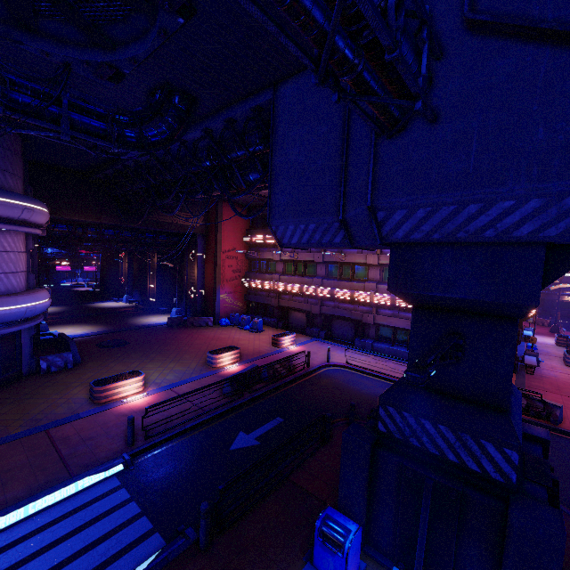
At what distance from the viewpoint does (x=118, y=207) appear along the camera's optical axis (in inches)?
910

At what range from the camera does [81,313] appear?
103 feet

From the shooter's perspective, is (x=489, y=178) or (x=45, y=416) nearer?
(x=489, y=178)

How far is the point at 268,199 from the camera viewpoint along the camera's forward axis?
32.1ft

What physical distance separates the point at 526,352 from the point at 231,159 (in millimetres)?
24715

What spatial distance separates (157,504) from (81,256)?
57.5 meters

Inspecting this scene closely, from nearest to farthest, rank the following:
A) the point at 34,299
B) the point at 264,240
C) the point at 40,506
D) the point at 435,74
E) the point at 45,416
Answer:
the point at 435,74
the point at 40,506
the point at 45,416
the point at 34,299
the point at 264,240

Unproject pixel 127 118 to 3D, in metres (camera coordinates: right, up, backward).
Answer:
(-5.11, 5.42, -9.26)

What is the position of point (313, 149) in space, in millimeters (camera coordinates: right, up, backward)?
(847, 4103, -8609)

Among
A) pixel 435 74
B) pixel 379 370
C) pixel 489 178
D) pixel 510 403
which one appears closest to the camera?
pixel 489 178

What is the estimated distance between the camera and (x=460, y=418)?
5.98 m

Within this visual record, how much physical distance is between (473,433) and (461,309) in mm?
2496

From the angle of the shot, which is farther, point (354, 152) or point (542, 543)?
point (354, 152)

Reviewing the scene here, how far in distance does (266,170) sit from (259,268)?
19359mm

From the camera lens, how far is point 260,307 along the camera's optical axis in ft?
103

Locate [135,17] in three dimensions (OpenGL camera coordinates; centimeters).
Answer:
(-327, 586, -624)

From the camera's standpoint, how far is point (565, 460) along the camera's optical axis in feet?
35.7

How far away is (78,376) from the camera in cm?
1574

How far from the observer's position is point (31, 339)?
1580 centimetres

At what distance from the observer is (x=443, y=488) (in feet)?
18.8

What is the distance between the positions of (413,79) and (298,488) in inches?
406

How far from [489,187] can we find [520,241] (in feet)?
4.10
